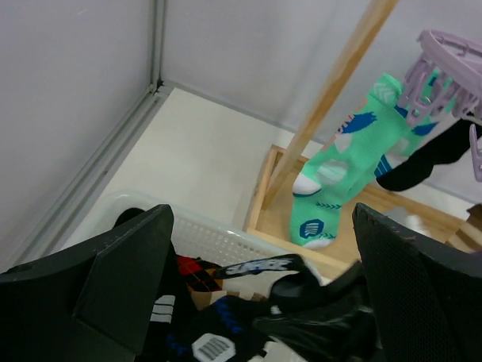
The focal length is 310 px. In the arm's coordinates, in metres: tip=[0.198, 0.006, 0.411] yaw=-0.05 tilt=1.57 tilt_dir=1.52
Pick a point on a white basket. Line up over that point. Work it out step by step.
White basket: pixel (200, 236)
Going straight down, the gripper lands at: (185, 340)
Gap right in the picture ≈ 0.002 m
Gap up in the picture ≈ 0.152 m
Picture right, in the arm's axes = (cos(yaw), sin(yaw)) = (cos(-0.05), sin(-0.05)) = (0.999, -0.050)
Picture up, in the arm's axes = (-sin(yaw), cos(yaw)) = (0.050, 0.999)
Move = gap right * picture right + gap up * picture up = 0.002 * (0.999, -0.050) + 0.152 * (0.050, 0.999) = (0.010, 0.152) m
Target = tip + move = (0.198, 0.006) + (0.010, 0.152) = (0.208, 0.158) m
Distance to move = sqrt(0.010^2 + 0.152^2) = 0.152 m
Lined up before moving (within 0.02 m)? 0.152 >= 0.02, so no
